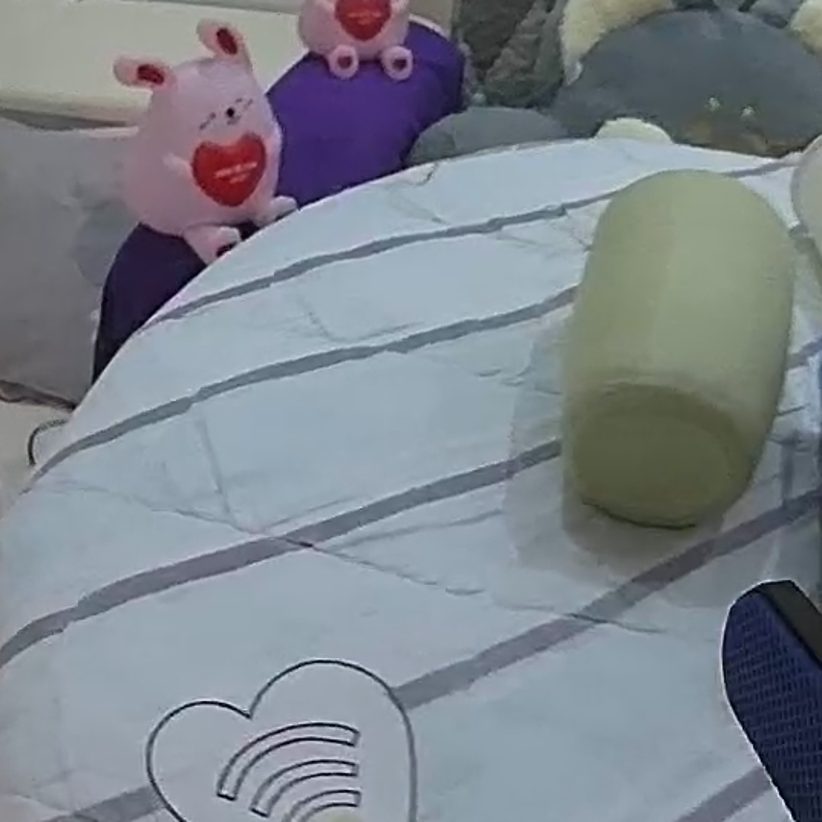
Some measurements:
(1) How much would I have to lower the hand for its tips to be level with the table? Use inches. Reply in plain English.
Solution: The tips are 4.1 inches up.
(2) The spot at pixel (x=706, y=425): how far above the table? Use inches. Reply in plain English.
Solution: Its height is 1.7 inches.
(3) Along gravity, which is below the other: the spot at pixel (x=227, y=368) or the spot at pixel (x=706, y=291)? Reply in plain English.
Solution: It's the spot at pixel (x=227, y=368).
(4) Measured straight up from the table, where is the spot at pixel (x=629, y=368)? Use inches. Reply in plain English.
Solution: It's 2.0 inches up.
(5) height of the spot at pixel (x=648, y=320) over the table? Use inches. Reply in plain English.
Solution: It's 2.2 inches up.
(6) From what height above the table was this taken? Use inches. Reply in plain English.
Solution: It's 8.2 inches up.
